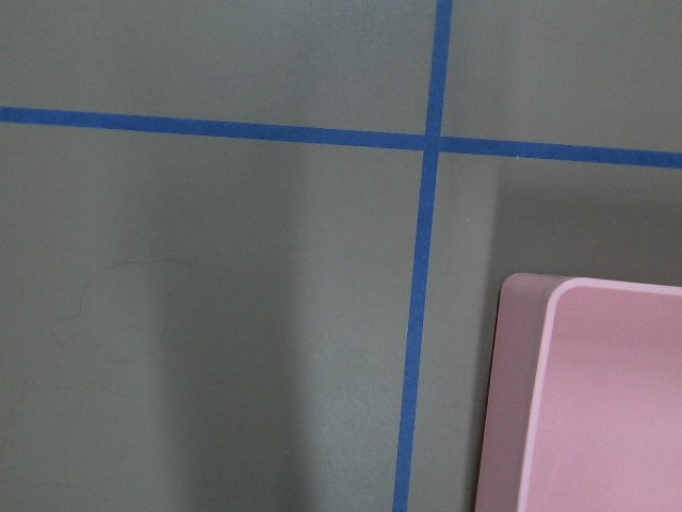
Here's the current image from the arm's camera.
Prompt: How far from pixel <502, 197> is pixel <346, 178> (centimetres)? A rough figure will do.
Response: 10 centimetres

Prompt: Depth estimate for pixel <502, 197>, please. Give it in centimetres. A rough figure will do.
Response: 33 centimetres

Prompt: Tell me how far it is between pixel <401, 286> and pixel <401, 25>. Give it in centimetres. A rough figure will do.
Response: 17 centimetres

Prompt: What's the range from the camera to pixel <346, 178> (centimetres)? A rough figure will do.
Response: 33 centimetres

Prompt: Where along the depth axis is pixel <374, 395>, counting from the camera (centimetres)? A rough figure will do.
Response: 34 centimetres

